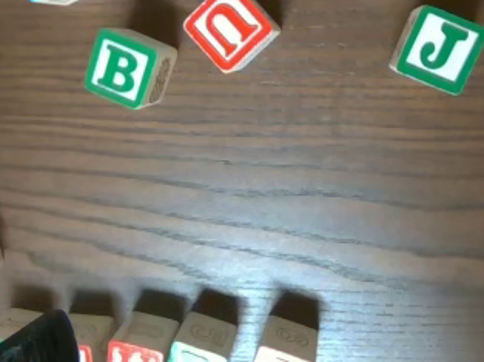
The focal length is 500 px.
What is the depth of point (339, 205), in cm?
26.2
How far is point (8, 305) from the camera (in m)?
0.304
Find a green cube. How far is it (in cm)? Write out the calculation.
Position in the image: (441, 43)
Edges: (402, 33), (474, 64)
Apparent size = sqrt((474 - 402)^2 + (64 - 33)^2) = 78 px
True size: about 3.3 cm
Distance from the camera = focal length * true size / apparent size = 500 * 3.3 / 78 = 21.2 cm
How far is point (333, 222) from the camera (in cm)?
26.5
